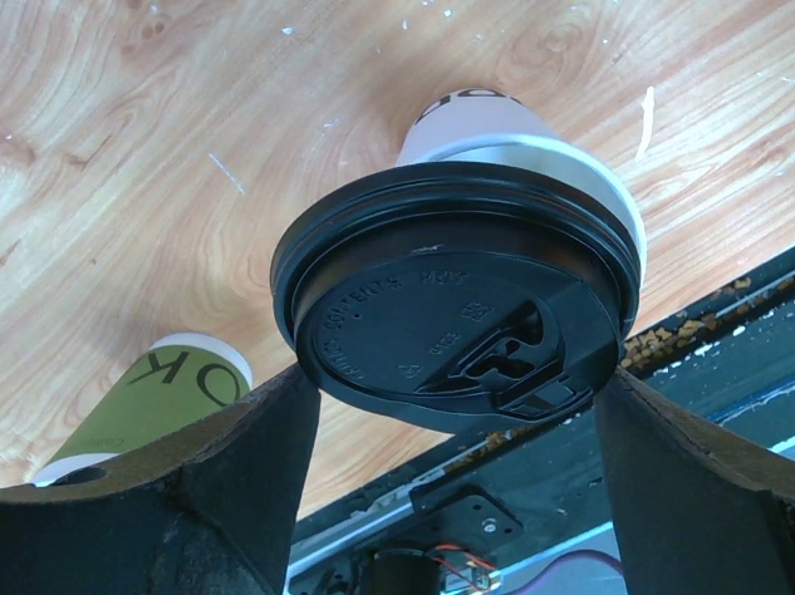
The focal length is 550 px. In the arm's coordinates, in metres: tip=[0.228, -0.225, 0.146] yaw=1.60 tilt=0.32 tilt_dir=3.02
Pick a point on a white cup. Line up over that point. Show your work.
White cup: pixel (477, 126)
Where the gripper would land: (458, 370)
Error right in the image ≈ 0.008 m
Error up in the image ≈ 0.052 m
Image right, in the arm's axes = (cos(yaw), sin(yaw)) = (cos(1.60), sin(1.60)) = (-0.029, 1.000)
Image up, in the arm's axes = (-sin(yaw), cos(yaw)) = (-1.000, -0.029)
Move = error right · image right + error up · image up = 0.008 · (-0.029, 1.000) + 0.052 · (-1.000, -0.029) = (-0.052, 0.006) m
Target = tip + move = (0.228, -0.225) + (-0.052, 0.006) = (0.176, -0.219) m
Length of the move = √((-0.052)² + 0.006²) = 0.052 m
Lined up already (within 0.02 m)? 0.052 ≥ 0.02, so no
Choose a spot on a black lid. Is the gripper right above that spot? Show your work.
Black lid: pixel (455, 269)
Where the gripper would land: (458, 370)
Error right in the image ≈ -0.003 m
Error up in the image ≈ 0.044 m
Image right, in the arm's axes = (cos(yaw), sin(yaw)) = (cos(1.60), sin(1.60)) = (-0.029, 1.000)
Image up, in the arm's axes = (-sin(yaw), cos(yaw)) = (-1.000, -0.029)
Move = error right · image right + error up · image up = -0.003 · (-0.029, 1.000) + 0.044 · (-1.000, -0.029) = (-0.044, -0.004) m
Target = tip + move = (0.228, -0.225) + (-0.044, -0.004) = (0.184, -0.229) m
Length of the move = √((-0.044)² + (-0.004)²) = 0.044 m
Lined up (within 0.02 m)? 0.044 ≥ 0.02, so no
